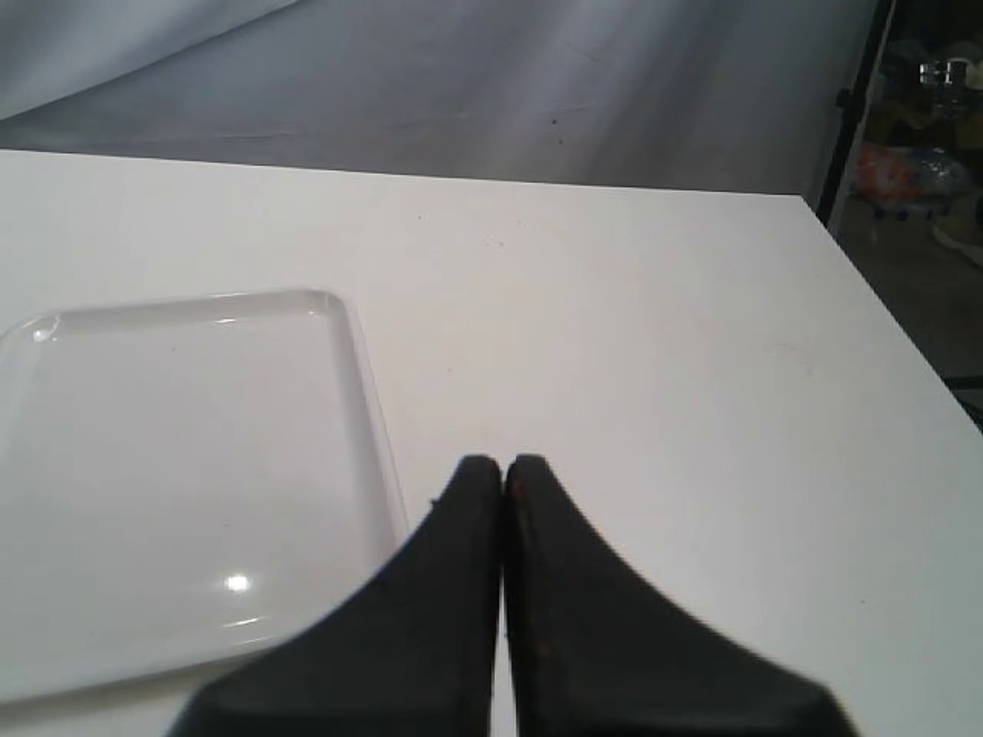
fingers to the white tray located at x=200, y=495 forward along the approach axis: 207 mm.
the white tray left-right relation to gripper: Left.
